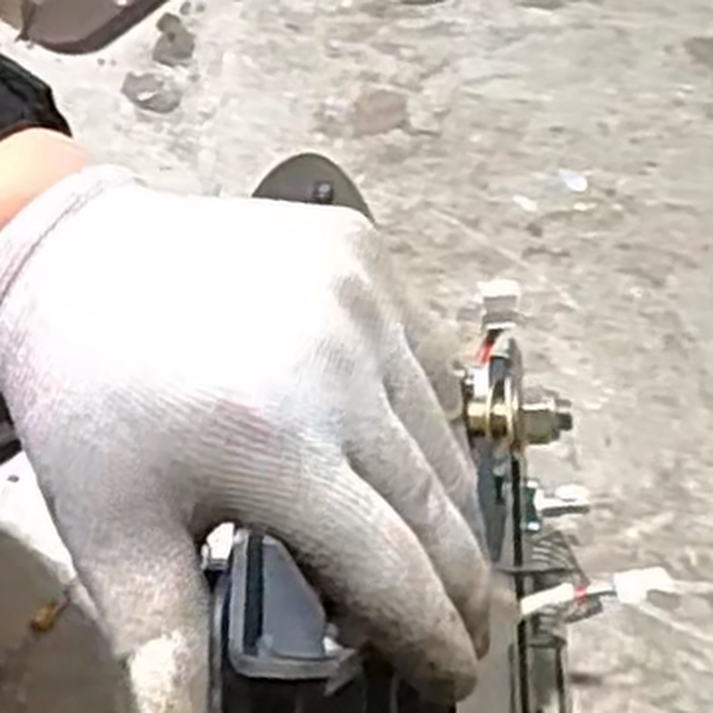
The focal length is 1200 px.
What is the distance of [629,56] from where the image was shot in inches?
44.82

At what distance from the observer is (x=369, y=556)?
25.9 centimetres

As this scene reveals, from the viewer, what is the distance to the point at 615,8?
1181 millimetres

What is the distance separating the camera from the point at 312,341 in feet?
0.848

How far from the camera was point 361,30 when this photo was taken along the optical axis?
1.128 metres

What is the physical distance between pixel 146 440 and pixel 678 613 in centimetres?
67.0

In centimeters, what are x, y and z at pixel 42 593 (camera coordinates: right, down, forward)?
(-21.2, 15.9, 81.6)

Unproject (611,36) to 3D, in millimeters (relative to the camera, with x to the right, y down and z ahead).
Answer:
(247, -311, 1156)

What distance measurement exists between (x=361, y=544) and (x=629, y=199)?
0.843 m

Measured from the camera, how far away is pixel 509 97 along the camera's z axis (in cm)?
110.2

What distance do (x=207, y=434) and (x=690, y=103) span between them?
958mm

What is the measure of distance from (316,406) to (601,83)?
3.046 feet

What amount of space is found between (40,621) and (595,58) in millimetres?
710

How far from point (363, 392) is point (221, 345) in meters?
0.034

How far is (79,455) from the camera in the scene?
27.2 cm

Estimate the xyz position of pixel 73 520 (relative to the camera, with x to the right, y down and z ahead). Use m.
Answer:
(-0.065, 0.038, 0.277)

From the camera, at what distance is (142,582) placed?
27.1cm

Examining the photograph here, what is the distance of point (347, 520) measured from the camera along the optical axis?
25.7cm

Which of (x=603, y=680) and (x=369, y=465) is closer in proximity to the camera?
(x=369, y=465)
